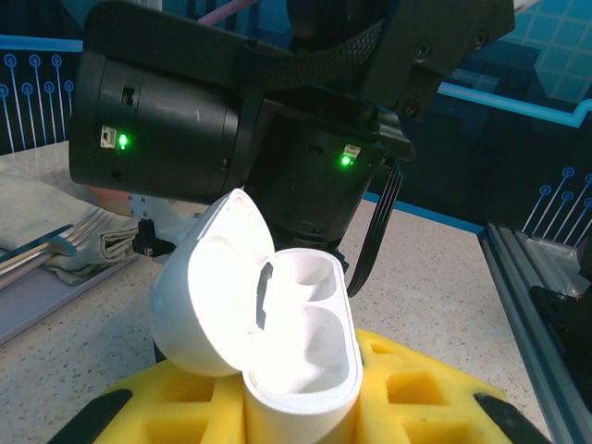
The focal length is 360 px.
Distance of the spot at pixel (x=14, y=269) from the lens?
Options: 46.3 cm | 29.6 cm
29.6 cm
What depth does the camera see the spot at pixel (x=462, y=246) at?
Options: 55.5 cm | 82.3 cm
55.5 cm
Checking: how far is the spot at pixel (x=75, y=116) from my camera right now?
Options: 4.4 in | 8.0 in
4.4 in
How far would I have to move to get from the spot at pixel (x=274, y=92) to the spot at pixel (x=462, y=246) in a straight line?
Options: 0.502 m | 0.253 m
0.502 m
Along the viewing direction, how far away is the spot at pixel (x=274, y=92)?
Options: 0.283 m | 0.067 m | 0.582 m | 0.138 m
0.138 m
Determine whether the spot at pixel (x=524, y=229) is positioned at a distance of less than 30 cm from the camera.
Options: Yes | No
No
